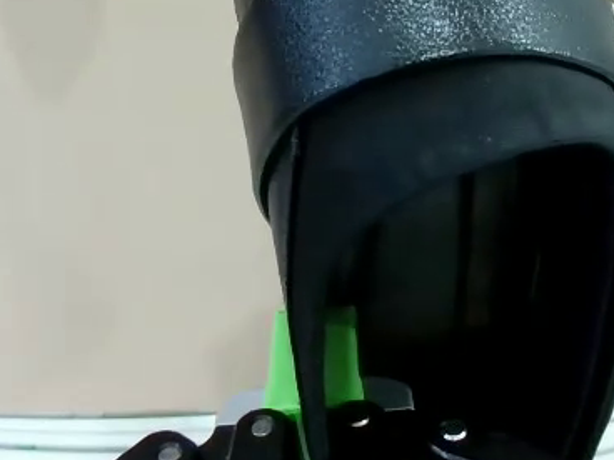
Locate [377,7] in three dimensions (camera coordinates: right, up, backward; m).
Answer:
(0.009, 0.027, -0.070)

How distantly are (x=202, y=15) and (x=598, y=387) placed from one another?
312mm

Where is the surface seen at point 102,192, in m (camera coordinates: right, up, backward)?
(-0.121, 0.021, -0.344)

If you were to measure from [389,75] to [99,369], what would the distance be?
321 mm

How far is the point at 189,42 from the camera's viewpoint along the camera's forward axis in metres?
0.345

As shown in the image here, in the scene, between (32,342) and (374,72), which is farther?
(32,342)

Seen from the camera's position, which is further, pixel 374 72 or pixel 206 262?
pixel 206 262

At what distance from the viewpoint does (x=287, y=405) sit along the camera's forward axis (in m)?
0.111

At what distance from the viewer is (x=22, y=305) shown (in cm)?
34.2

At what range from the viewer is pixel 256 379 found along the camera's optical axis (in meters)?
0.343

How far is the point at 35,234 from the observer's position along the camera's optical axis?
1.123 ft

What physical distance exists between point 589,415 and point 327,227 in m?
0.073

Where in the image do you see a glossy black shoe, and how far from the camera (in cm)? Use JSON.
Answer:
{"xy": [422, 19], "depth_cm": 6.9}

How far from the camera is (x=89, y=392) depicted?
1.121 ft

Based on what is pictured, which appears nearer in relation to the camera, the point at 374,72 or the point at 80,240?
the point at 374,72

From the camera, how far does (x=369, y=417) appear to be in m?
0.103

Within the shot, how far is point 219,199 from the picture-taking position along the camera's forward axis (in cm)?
34.5

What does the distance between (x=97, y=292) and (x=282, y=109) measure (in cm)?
29.7
